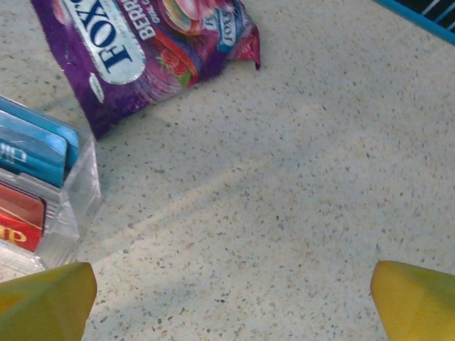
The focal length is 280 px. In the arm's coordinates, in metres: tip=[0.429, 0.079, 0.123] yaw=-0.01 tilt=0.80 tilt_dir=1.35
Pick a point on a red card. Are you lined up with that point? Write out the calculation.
Red card: at (23, 209)
Where the gripper would land if lowered straight down: (199, 270)
Gap right in the image ≈ -0.098 m
Gap up in the image ≈ 0.031 m
Image right, in the arm's axes = (cos(yaw), sin(yaw)) = (cos(-0.01), sin(-0.01)) = (1.000, -0.010)
Image up, in the arm's axes = (-sin(yaw), cos(yaw)) = (0.010, 1.000)
Move = gap right × image right + gap up × image up = -0.098 × (1.000, -0.010) + 0.031 × (0.010, 1.000) = (-0.098, 0.032) m
Target = tip + move = (0.429, 0.079) + (-0.098, 0.032) = (0.331, 0.111) m
Length of the move = √((-0.098)² + 0.032²) = 0.103 m
Lined up (within 0.02 m)? 0.103 ≥ 0.02, so no
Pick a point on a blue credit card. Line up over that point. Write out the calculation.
Blue credit card: at (8, 106)
Where the gripper would land if lowered straight down: (199, 270)
Gap right in the image ≈ -0.104 m
Gap up in the image ≈ 0.079 m
Image right, in the arm's axes = (cos(yaw), sin(yaw)) = (cos(-0.01), sin(-0.01)) = (1.000, -0.010)
Image up, in the arm's axes = (-sin(yaw), cos(yaw)) = (0.010, 1.000)
Move = gap right × image right + gap up × image up = -0.104 × (1.000, -0.010) + 0.079 × (0.010, 1.000) = (-0.103, 0.080) m
Target = tip + move = (0.429, 0.079) + (-0.103, 0.080) = (0.326, 0.159) m
Length of the move = √((-0.103)² + 0.080²) = 0.130 m
Lined up already (within 0.02 m)? 0.130 ≥ 0.02, so no
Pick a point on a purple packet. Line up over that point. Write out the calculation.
Purple packet: at (129, 55)
Where the gripper would land if lowered straight down: (199, 270)
Gap right in the image ≈ -0.057 m
Gap up in the image ≈ 0.145 m
Image right, in the arm's axes = (cos(yaw), sin(yaw)) = (cos(-0.01), sin(-0.01)) = (1.000, -0.010)
Image up, in the arm's axes = (-sin(yaw), cos(yaw)) = (0.010, 1.000)
Move = gap right × image right + gap up × image up = -0.057 × (1.000, -0.010) + 0.145 × (0.010, 1.000) = (-0.056, 0.146) m
Target = tip + move = (0.429, 0.079) + (-0.056, 0.146) = (0.373, 0.225) m
Length of the move = √((-0.056)² + 0.146²) = 0.156 m
Lined up already (within 0.02 m)? 0.156 ≥ 0.02, so no
